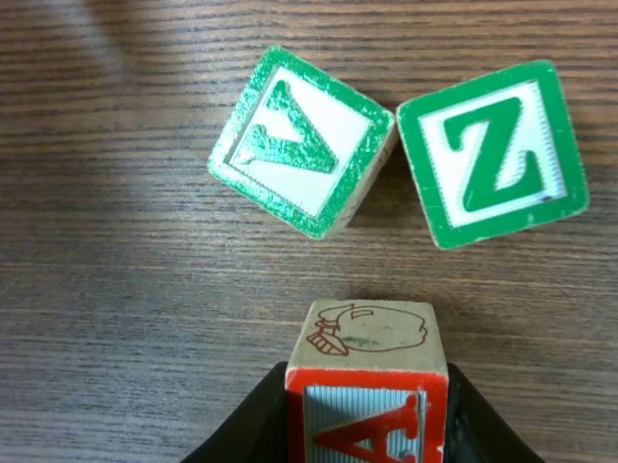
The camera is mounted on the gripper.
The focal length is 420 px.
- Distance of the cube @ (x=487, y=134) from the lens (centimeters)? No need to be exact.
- 8 cm
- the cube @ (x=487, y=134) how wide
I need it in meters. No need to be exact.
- 0.03 m
